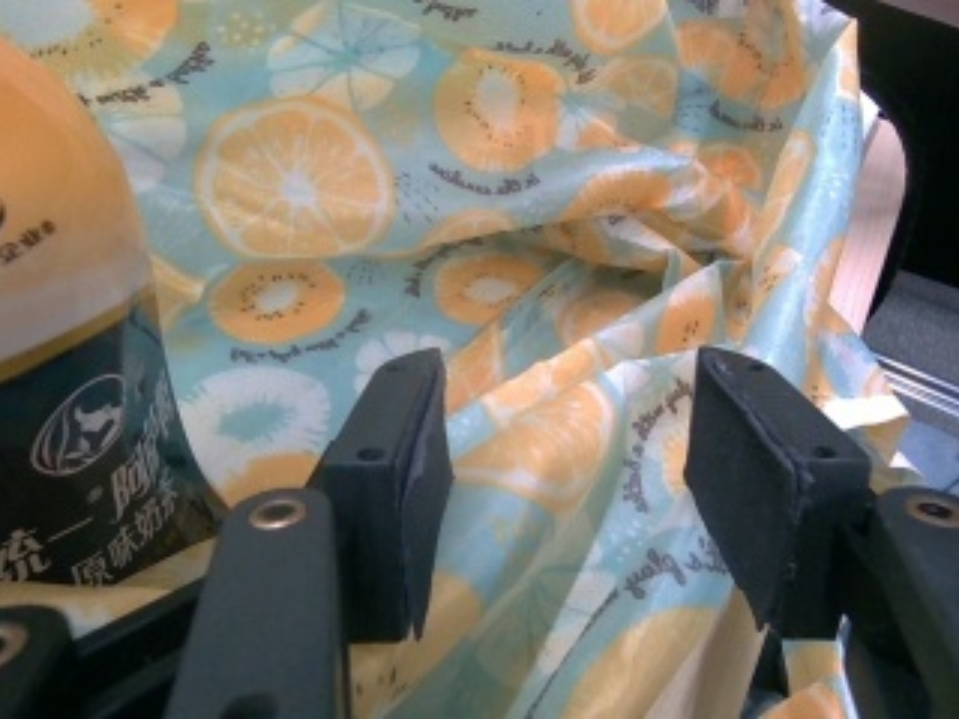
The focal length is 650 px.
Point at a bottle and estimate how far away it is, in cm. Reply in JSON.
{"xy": [40, 486], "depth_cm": 7.5}
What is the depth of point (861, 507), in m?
0.073
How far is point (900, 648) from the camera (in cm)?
6.5
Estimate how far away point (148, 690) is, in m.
0.059
